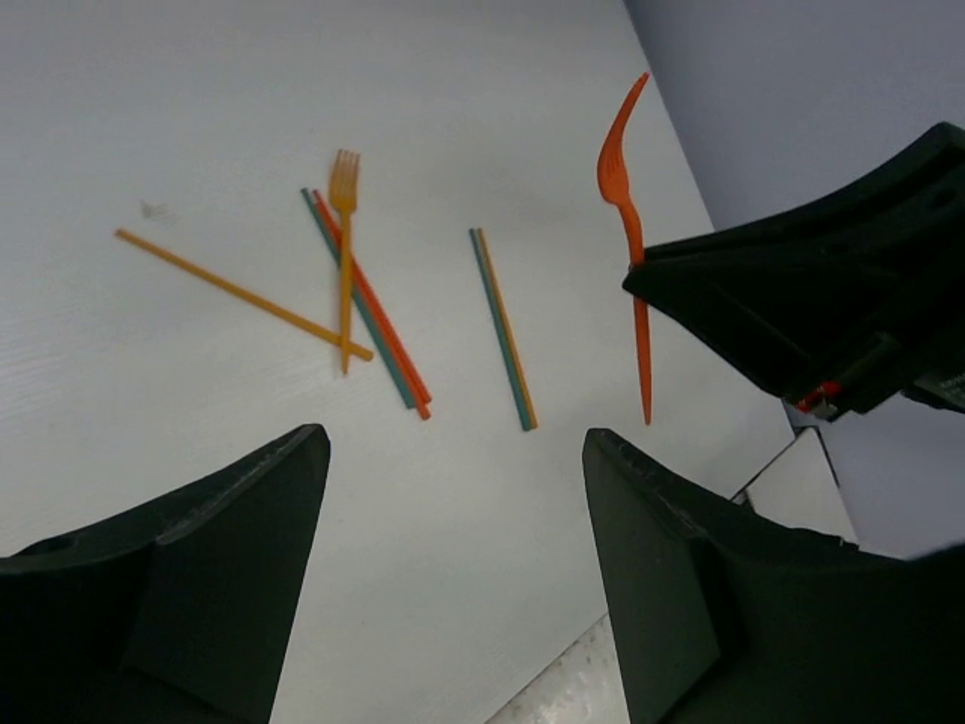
Operator: Determine whether the small orange fork at (346, 249) must be displaced right or left in the image frame to align with the gripper.
Robot: right
Operator: The orange stick at (242, 293) left of gripper? (yes/no)
Robot: yes
